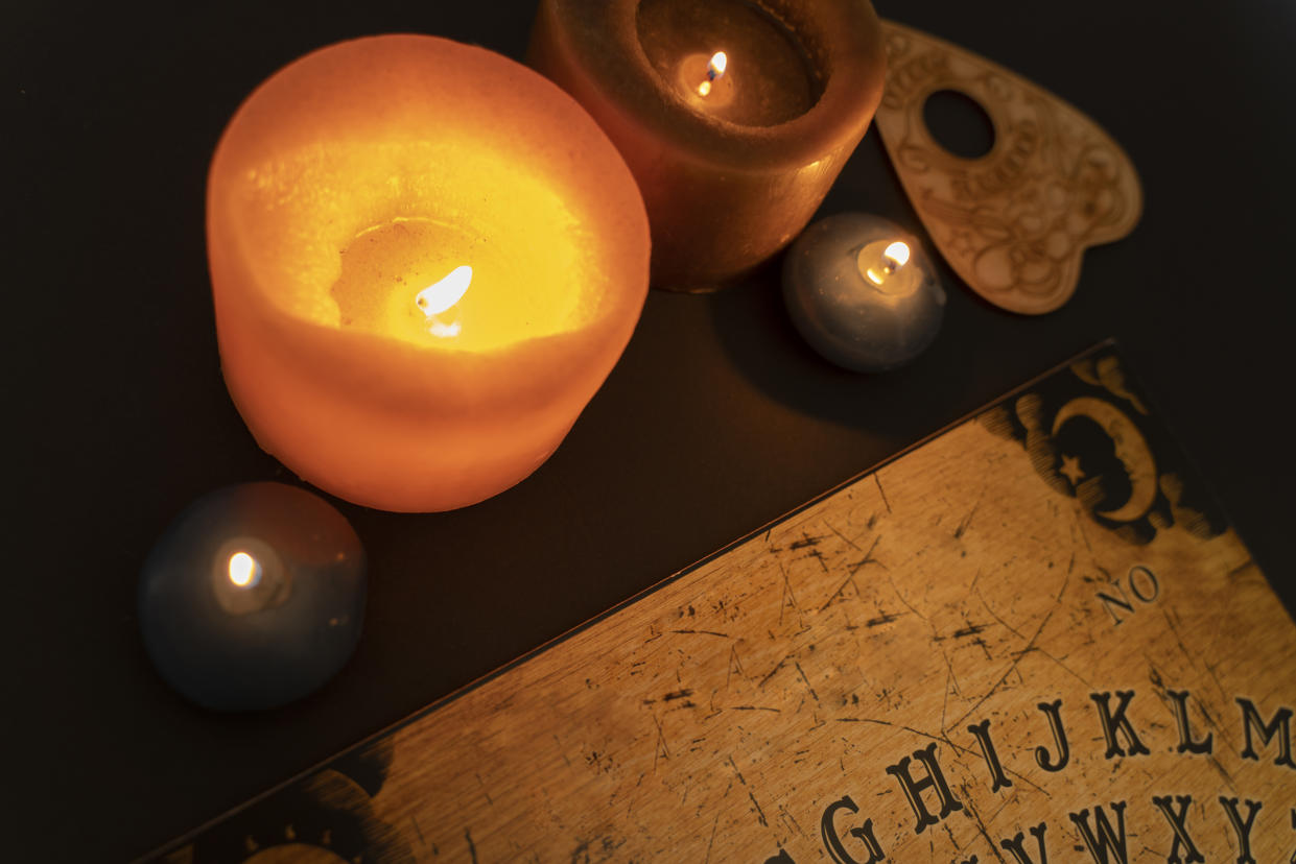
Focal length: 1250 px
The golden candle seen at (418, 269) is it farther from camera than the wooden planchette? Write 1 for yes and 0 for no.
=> 0
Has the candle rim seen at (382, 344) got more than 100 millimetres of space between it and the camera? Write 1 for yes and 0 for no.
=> 1
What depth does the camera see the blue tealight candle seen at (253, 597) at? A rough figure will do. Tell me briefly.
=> Somewhere near 254 millimetres.
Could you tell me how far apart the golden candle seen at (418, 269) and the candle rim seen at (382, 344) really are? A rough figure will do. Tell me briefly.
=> It's about 52 millimetres.
